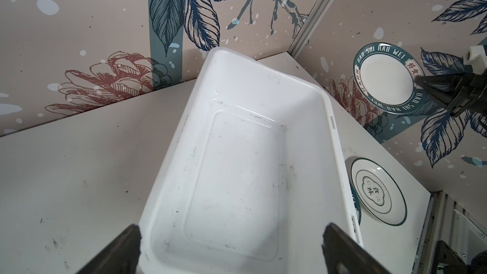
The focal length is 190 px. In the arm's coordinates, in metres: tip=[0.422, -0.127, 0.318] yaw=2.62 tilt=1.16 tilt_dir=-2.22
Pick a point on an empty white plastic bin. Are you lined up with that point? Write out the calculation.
Empty white plastic bin: pixel (240, 177)
Spot straight below the gripper: (179, 273)
Offset right in the image ≈ 0.113 m
Offset up in the image ≈ 0.167 m
Image right, in the arm's axes = (cos(yaw), sin(yaw)) = (cos(2.62), sin(2.62)) = (-0.867, 0.498)
Image up, in the arm's axes = (-sin(yaw), cos(yaw)) = (-0.498, -0.867)
Move = offset right × image right + offset up × image up = 0.113 × (-0.867, 0.498) + 0.167 × (-0.498, -0.867) = (-0.181, -0.089) m
New position = tip + move = (0.422, -0.127) + (-0.181, -0.089) = (0.241, -0.216) m
Distance to move = √((-0.181)² + (-0.089)²) = 0.202 m
Lined up (within 0.02 m)? 0.202 ≥ 0.02, so no
